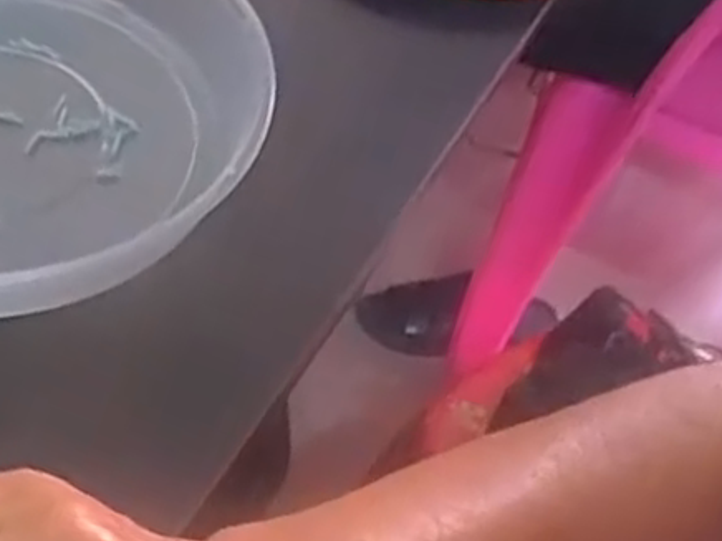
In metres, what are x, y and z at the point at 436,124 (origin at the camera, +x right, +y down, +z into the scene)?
(0.038, -0.076, 0.605)

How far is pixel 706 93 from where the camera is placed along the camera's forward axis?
1038 mm

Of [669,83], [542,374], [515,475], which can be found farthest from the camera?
[669,83]

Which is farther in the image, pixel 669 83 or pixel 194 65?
pixel 669 83

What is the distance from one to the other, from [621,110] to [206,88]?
2.250ft

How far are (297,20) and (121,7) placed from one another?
0.11m

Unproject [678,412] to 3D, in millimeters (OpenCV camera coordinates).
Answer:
(98, 46, 362)

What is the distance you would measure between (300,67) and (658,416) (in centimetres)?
30.2

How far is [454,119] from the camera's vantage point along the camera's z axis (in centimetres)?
60.4

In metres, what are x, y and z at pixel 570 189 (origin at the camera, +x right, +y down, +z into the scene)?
(0.205, -0.078, 1.168)

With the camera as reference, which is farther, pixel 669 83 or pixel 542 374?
pixel 669 83

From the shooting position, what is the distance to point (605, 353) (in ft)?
2.59

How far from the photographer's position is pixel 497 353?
127.0 cm

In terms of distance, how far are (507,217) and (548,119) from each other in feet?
0.38

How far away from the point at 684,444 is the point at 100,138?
0.26m

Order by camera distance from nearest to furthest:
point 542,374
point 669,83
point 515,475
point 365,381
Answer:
point 515,475 → point 542,374 → point 669,83 → point 365,381

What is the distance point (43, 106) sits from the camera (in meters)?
0.46

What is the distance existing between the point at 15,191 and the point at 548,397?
0.47m

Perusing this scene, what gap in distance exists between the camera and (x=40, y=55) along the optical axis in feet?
1.59

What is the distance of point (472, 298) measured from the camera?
1.25 m

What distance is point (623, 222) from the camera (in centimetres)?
153.3

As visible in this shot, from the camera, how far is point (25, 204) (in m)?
0.43
